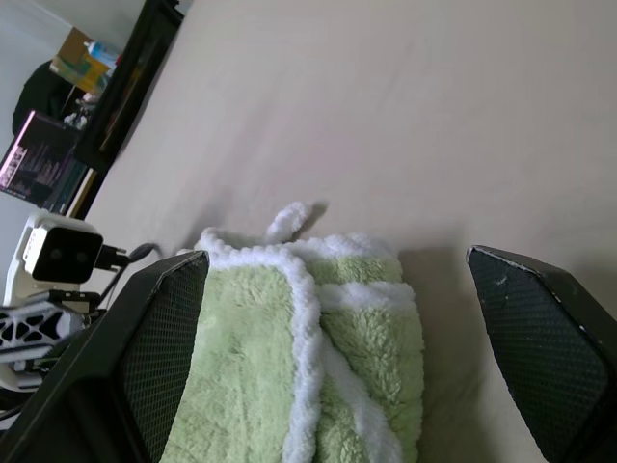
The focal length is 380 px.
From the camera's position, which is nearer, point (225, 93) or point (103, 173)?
point (225, 93)

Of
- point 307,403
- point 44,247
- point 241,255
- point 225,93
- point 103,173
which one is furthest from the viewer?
point 103,173

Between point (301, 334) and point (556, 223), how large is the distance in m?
0.081

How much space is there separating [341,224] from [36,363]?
0.709 feet

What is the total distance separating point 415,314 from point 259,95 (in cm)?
24.3

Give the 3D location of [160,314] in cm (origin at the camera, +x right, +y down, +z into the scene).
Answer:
(-2.7, 1.6, 7.0)

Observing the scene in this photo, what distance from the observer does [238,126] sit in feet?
1.036

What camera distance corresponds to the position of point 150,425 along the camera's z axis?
0.065 m

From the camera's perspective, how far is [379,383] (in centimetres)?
10.4

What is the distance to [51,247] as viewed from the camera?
0.848 feet

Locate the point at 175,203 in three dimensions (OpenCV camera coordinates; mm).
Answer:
(-122, -26, 363)

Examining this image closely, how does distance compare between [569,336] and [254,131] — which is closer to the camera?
[569,336]

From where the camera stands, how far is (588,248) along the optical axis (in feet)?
0.335

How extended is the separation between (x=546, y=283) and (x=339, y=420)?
2.39 inches

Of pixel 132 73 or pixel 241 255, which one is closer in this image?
pixel 241 255

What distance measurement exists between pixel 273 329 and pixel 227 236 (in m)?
0.070

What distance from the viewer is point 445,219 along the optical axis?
13.6cm

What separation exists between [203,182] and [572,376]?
30.5 centimetres

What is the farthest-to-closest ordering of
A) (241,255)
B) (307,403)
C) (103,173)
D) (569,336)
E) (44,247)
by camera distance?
(103,173)
(44,247)
(241,255)
(307,403)
(569,336)

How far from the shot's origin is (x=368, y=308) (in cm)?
11.0

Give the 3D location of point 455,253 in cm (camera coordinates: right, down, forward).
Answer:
(5.1, 0.8, 12.9)

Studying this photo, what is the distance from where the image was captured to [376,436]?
9.6 centimetres

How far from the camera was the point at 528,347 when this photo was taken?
0.075 metres
